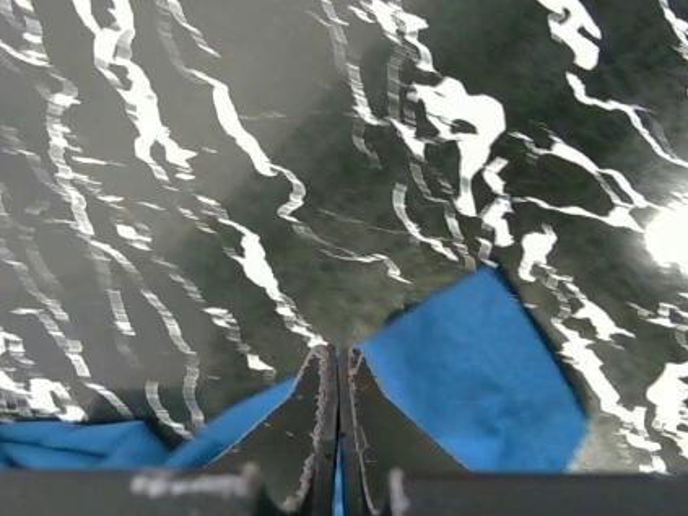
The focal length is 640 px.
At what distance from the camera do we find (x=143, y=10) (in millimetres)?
324

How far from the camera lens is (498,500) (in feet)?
0.11

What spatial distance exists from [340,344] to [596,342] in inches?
4.63

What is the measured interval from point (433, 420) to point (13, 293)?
279 millimetres

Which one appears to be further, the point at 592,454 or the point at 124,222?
the point at 124,222

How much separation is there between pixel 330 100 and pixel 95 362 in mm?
217

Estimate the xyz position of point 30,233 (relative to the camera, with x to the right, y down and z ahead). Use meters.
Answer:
(-0.190, -0.015, 0.385)

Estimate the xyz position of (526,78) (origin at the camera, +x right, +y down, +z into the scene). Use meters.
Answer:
(0.073, -0.071, 0.257)

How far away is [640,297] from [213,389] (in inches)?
8.67

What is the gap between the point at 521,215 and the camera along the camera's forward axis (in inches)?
10.49

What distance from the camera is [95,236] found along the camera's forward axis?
0.36 meters

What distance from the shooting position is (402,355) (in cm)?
29.3

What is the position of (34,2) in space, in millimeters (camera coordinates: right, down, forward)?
(-170, -140, 352)

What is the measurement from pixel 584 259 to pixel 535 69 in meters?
0.08

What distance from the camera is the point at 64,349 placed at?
0.39 m

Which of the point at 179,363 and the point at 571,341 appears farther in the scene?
the point at 179,363

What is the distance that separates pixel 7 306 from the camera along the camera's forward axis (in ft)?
1.33

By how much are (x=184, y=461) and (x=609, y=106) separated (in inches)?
10.84

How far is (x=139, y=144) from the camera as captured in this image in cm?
34.0

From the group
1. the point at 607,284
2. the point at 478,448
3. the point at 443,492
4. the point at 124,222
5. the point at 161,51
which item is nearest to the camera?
the point at 443,492

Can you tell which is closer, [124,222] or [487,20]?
[487,20]

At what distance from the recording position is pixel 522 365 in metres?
0.28

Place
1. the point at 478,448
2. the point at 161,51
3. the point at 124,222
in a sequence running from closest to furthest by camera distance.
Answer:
the point at 478,448 → the point at 161,51 → the point at 124,222
